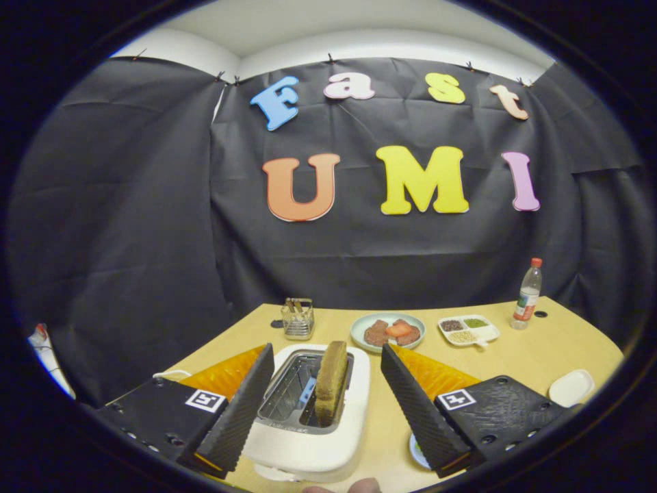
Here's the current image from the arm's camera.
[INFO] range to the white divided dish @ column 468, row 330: 0.477 meters.
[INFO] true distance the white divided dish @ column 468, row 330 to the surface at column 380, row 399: 0.349 meters.
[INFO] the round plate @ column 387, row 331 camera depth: 0.538 meters.
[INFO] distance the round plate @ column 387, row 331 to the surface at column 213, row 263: 0.760 meters.
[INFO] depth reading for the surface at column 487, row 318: 0.542 meters.
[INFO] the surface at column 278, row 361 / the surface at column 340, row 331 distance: 0.401 meters.
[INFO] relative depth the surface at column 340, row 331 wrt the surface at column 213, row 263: -0.264 meters.
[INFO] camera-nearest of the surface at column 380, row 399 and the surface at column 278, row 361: The surface at column 278, row 361.
